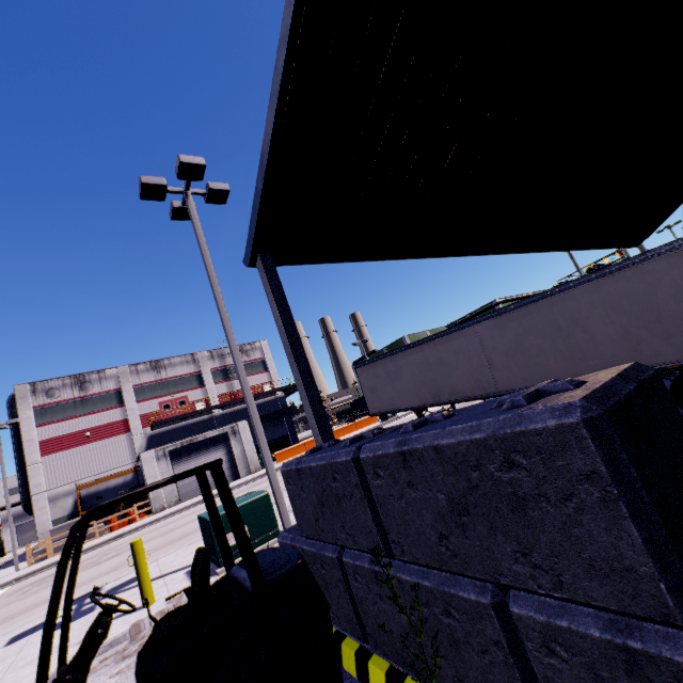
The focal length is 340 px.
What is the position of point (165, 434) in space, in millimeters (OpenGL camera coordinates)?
(-18538, -9861, -36062)

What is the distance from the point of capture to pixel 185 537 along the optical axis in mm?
13742

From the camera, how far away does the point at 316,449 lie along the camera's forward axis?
442 centimetres

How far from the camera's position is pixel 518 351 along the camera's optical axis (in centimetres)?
1104

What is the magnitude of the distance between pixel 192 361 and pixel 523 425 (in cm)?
4257

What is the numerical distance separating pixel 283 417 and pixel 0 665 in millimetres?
37031

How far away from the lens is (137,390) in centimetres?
3634

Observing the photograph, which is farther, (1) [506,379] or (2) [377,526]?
(1) [506,379]

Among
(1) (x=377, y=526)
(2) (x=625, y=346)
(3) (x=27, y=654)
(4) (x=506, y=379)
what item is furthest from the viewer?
(4) (x=506, y=379)

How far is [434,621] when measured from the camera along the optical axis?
8.44 ft

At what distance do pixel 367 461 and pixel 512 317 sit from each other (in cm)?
981

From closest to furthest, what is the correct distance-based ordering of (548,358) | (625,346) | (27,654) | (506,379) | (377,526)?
(377,526), (27,654), (625,346), (548,358), (506,379)

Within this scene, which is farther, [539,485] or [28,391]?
[28,391]

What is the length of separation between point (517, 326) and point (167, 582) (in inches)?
457

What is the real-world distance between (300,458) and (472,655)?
250 centimetres

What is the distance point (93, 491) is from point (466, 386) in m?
35.5

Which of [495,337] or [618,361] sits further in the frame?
[495,337]

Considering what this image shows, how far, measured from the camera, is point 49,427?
31.7 metres

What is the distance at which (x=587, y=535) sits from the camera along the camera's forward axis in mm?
1591

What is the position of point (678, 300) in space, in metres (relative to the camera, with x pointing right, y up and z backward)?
(7.73, 0.94, -7.84)

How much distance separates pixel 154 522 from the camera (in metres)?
22.9

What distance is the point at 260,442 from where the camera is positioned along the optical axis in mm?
8500

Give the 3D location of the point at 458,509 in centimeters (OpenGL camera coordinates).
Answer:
(75, -108, -220)
